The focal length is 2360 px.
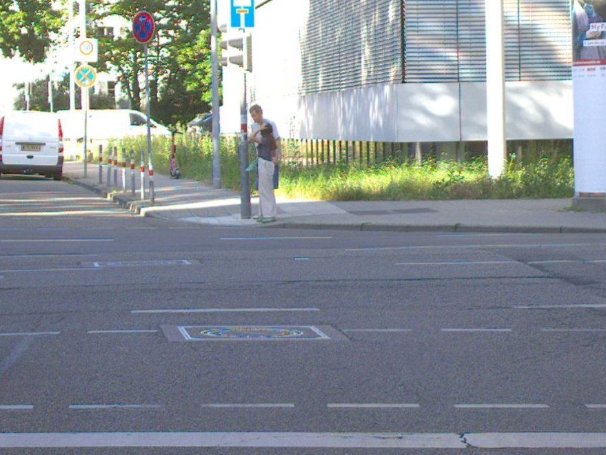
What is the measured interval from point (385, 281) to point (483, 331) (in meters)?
4.70

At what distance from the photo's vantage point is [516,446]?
37.6 ft

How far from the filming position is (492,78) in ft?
155

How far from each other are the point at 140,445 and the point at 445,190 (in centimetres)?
2968

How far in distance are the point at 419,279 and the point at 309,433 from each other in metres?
10.4

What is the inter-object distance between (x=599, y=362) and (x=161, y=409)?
3.60 m

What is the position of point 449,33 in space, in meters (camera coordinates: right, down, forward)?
(2.93, -3.84, 47.01)

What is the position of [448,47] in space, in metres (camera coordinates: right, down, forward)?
(2.90, -3.55, 47.01)

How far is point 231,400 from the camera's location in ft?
42.9

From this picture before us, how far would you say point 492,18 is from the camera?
47089 millimetres

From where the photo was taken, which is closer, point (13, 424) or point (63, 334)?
point (13, 424)

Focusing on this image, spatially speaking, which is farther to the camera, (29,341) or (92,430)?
(29,341)

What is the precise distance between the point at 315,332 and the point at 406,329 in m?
0.65

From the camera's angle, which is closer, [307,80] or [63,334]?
[63,334]

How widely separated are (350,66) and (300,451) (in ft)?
159

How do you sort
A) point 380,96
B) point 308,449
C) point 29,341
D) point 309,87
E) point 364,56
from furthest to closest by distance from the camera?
1. point 309,87
2. point 364,56
3. point 380,96
4. point 29,341
5. point 308,449

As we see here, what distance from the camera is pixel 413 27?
4832 cm

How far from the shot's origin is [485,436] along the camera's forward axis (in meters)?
11.8

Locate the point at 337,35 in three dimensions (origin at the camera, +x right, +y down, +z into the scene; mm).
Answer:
(902, -4980, 61590)

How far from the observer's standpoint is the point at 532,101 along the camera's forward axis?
155 feet

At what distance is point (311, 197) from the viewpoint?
136 ft

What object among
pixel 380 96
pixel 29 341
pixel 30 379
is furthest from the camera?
pixel 380 96

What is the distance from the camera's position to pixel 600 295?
19775mm
